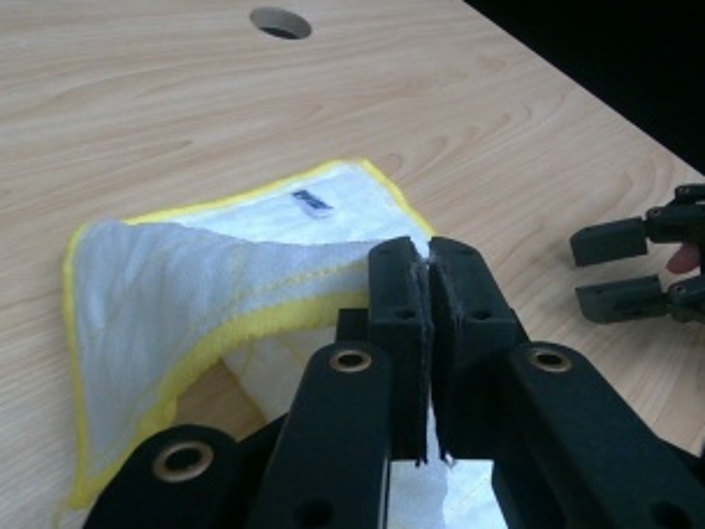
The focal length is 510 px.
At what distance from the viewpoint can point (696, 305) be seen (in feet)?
0.756

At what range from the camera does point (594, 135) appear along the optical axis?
0.430 m

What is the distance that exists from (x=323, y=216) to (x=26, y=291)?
0.139m

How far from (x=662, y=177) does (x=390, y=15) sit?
0.936 feet

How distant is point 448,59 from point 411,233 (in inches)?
9.34

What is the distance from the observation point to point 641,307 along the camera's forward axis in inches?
9.78

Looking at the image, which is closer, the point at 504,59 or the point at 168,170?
the point at 168,170

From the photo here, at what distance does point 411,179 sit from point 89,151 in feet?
0.603

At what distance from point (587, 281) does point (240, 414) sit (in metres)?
0.222

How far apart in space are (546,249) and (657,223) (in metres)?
0.063

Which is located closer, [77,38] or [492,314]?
[492,314]

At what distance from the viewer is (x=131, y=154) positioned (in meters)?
0.272

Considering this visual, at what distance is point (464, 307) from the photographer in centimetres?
8.3

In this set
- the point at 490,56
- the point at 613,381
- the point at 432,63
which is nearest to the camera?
the point at 613,381

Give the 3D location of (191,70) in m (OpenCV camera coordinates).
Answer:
(-0.106, -0.127, 0.334)

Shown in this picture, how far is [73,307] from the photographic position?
0.202 metres

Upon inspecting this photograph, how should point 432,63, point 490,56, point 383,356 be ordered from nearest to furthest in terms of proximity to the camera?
point 383,356 → point 432,63 → point 490,56

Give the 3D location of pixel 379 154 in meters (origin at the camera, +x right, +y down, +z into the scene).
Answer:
(0.018, -0.072, 0.330)

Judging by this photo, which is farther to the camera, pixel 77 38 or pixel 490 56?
pixel 490 56

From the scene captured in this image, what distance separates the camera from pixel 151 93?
309 mm

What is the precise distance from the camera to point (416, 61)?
428mm

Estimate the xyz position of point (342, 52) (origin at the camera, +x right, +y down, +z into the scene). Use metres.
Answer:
(-0.008, -0.170, 0.403)

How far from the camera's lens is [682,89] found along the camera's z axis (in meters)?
0.540
